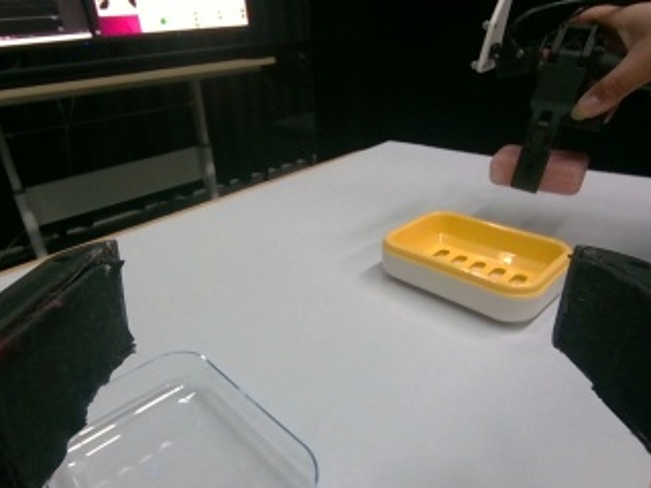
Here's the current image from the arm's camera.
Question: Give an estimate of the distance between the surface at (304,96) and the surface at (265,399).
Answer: Close to 2.398 metres.

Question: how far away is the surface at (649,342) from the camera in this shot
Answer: Estimated at 0.072 metres.

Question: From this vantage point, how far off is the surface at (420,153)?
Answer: Its depth is about 0.749 metres.

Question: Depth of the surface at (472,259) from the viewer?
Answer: The depth is 0.387 metres.

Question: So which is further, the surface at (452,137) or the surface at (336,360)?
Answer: The surface at (452,137) is farther.

